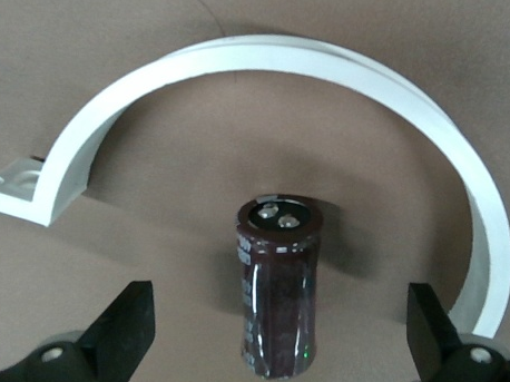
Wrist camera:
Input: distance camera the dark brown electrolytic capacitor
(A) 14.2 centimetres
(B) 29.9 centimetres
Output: A
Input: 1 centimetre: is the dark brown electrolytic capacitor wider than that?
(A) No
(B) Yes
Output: B
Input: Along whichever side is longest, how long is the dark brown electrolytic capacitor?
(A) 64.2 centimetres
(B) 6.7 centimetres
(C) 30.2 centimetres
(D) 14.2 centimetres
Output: B
